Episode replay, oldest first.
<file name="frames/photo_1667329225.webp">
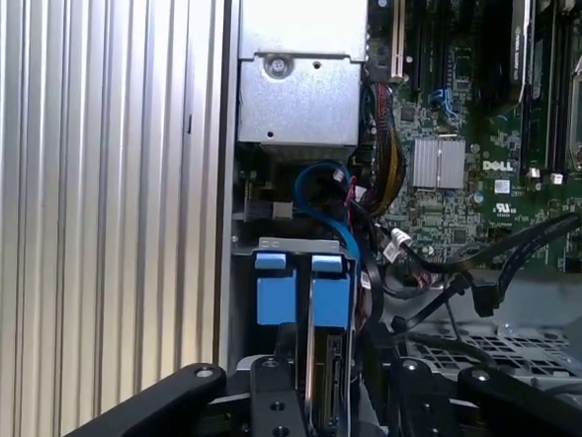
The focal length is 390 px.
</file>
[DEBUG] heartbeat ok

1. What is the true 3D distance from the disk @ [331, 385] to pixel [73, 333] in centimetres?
28.2
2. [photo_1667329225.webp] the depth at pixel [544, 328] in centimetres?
35.4
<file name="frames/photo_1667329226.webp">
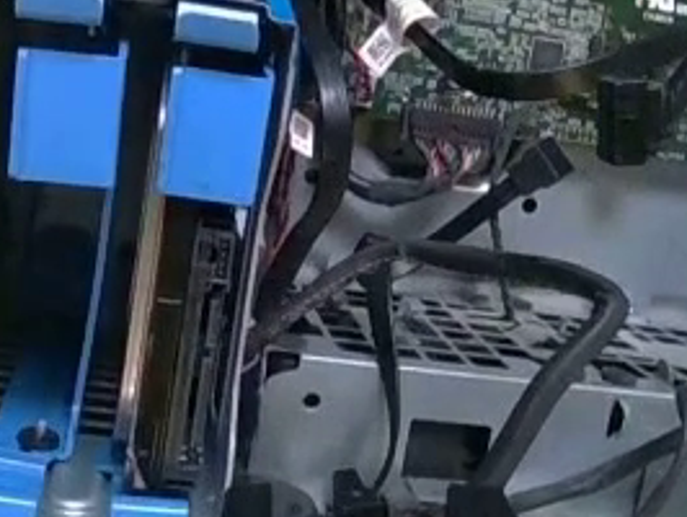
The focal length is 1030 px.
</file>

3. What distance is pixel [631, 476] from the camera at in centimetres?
29.7
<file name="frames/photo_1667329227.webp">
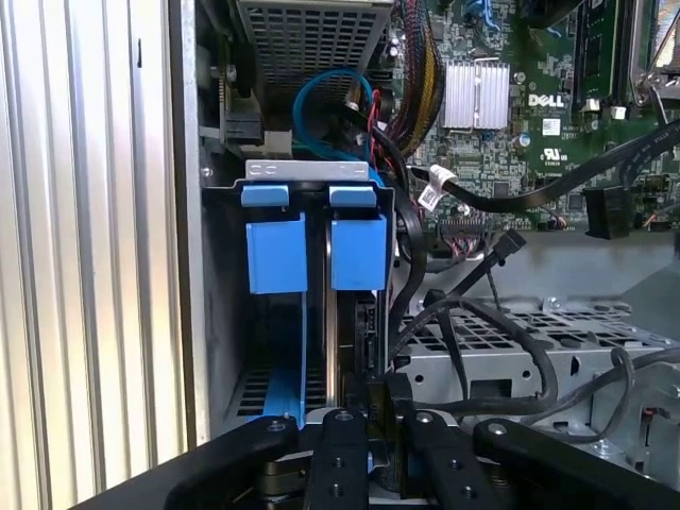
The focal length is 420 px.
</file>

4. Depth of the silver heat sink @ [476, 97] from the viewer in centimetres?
28.0
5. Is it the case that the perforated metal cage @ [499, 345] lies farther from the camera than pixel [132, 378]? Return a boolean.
False
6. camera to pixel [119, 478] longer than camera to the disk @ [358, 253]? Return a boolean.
True
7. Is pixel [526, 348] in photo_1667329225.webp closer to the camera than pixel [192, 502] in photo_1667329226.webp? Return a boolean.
False
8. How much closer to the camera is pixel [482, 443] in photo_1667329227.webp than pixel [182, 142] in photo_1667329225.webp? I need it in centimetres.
26.4
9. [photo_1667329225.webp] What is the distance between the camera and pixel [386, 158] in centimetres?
27.0
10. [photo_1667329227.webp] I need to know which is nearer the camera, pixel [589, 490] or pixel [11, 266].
pixel [589, 490]
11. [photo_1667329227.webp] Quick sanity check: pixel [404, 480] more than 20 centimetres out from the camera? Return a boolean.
False
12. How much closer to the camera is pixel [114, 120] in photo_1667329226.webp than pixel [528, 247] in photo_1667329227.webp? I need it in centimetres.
11.8
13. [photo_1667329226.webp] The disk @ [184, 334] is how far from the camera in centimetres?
21.6
